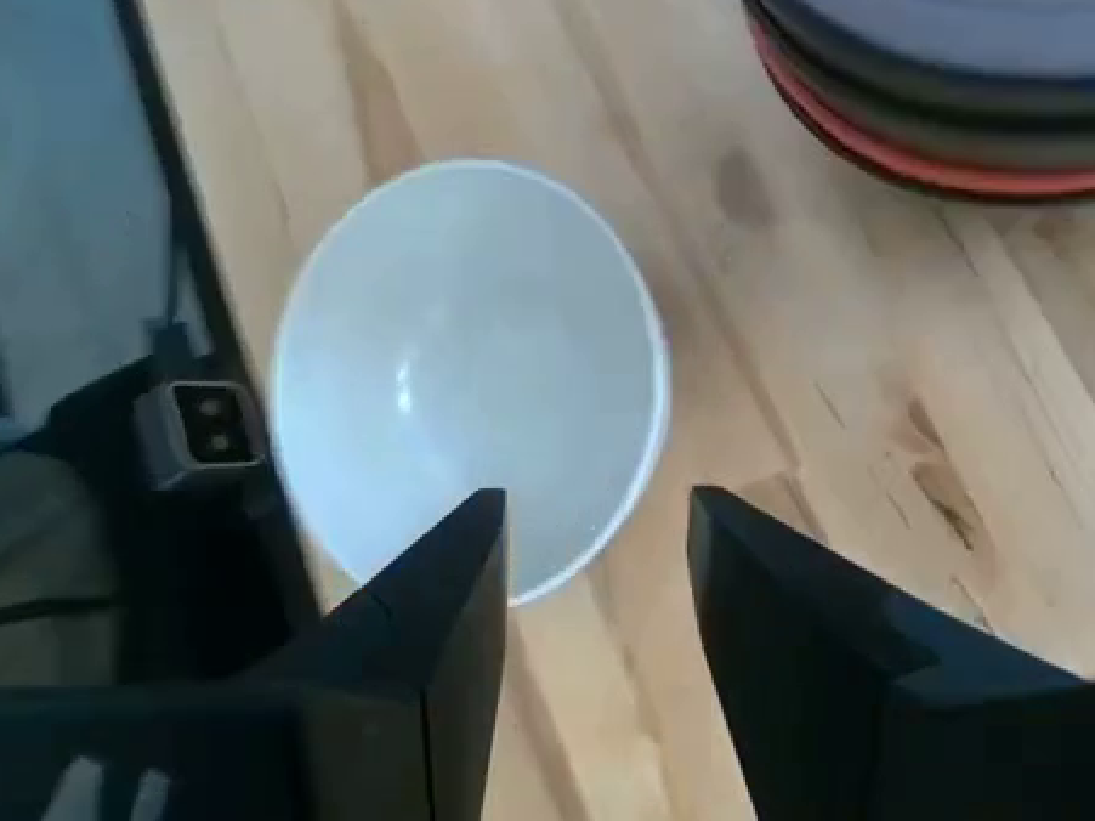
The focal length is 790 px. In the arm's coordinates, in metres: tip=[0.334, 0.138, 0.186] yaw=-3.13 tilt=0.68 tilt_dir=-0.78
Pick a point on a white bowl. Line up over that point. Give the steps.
White bowl: pixel (472, 363)
Where the gripper would land: (829, 485)
Offset right in the picture ≈ -0.123 m
Offset up in the picture ≈ 0.047 m
Picture right, in the arm's axes = (cos(yaw), sin(yaw)) = (cos(-3.13), sin(-3.13)) = (-1.000, -0.012)
Picture up, in the arm's axes = (-sin(yaw), cos(yaw)) = (0.012, -1.000)
Move = offset right × picture right + offset up × picture up = -0.123 × (-1.000, -0.012) + 0.047 × (0.012, -1.000) = (0.124, -0.046) m
Goal = tip + move = (0.334, 0.138) + (0.124, -0.046) = (0.458, 0.092) m
Length of the move = √(0.124² + (-0.046)²) = 0.132 m
Lined up to begin with (within 0.02 m)? 0.132 ≥ 0.02, so no
